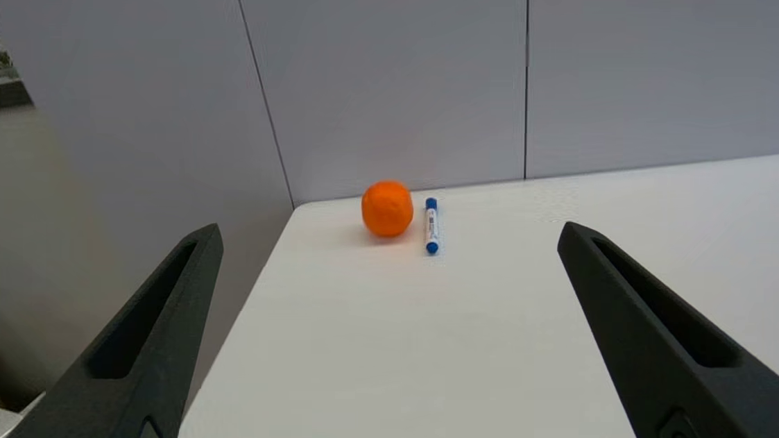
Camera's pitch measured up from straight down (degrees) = 63
